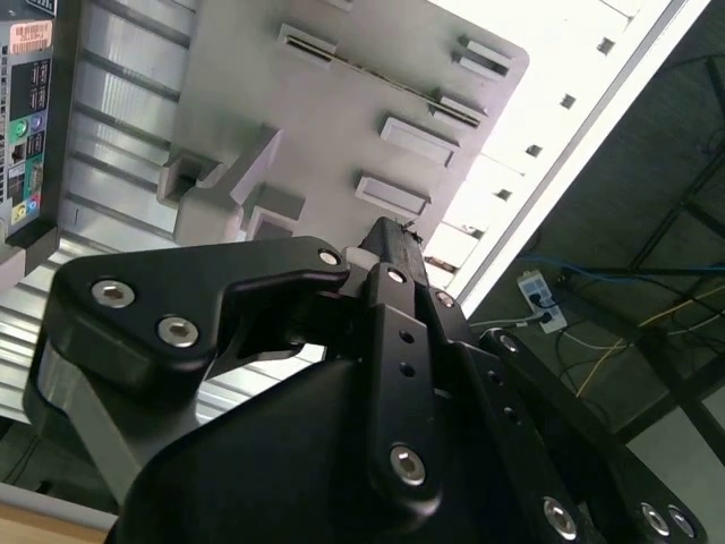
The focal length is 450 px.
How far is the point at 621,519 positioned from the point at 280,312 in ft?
0.26

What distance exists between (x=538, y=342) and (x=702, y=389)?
44.8cm

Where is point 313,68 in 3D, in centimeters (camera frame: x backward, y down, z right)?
(-30.8, -13.8, -3.3)

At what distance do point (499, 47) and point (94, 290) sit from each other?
29.8 cm

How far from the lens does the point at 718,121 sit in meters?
1.09

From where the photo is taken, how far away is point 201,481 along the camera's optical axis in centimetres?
5.6

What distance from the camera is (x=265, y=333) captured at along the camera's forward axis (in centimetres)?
10.5

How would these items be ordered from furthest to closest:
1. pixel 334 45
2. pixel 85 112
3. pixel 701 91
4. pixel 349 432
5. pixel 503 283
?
1. pixel 503 283
2. pixel 701 91
3. pixel 85 112
4. pixel 334 45
5. pixel 349 432

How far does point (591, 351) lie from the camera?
148.5 cm

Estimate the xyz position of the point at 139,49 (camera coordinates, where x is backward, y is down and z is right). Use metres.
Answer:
(-0.311, -0.154, -0.155)

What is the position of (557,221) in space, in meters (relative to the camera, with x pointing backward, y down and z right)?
(-1.250, -0.134, 0.552)

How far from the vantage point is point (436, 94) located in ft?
1.02

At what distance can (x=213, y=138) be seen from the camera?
1.108 ft

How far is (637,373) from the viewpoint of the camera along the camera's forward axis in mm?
1517

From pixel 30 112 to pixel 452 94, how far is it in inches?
11.43

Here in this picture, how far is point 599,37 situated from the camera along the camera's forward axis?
0.980 feet

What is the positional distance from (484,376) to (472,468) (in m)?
0.02

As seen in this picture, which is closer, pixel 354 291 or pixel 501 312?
pixel 354 291

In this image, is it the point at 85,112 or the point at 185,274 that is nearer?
the point at 185,274

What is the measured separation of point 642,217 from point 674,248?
0.14 meters

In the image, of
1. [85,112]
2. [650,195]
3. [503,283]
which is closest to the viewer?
[85,112]

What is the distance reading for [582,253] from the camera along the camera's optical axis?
129.5 cm

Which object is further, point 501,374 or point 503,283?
point 503,283
